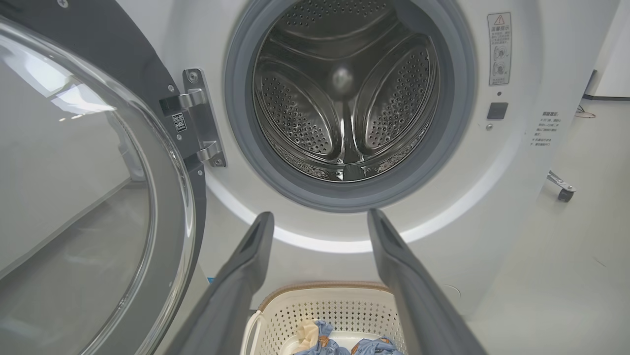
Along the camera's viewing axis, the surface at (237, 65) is 31.5 centimetres out.
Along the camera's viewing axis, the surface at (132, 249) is 24.7 centimetres out.
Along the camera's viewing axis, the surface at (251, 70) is 31.9 centimetres out.
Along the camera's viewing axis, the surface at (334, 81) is 61.5 centimetres out.
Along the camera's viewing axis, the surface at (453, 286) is 47.8 centimetres out.
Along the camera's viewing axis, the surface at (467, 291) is 48.7 centimetres out.
